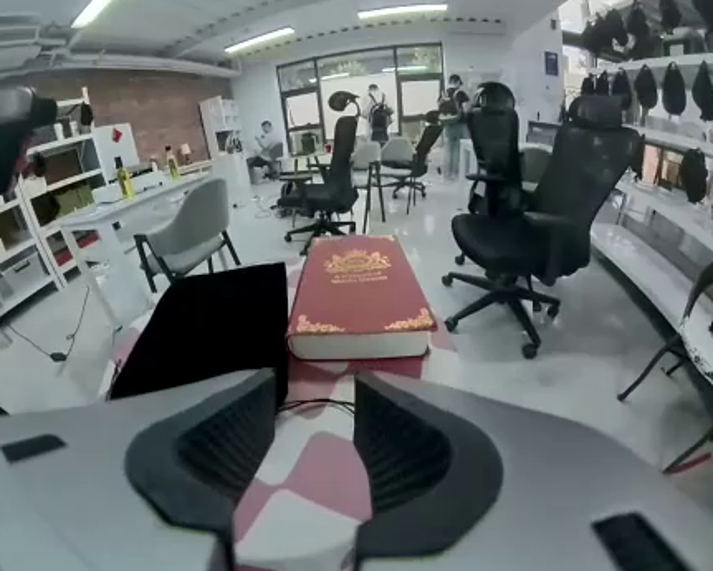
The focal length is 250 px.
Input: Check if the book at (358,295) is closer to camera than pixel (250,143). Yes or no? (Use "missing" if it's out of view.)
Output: Yes
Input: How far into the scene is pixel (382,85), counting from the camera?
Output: Roughly 3.60 m
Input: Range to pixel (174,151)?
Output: Roughly 3.19 m
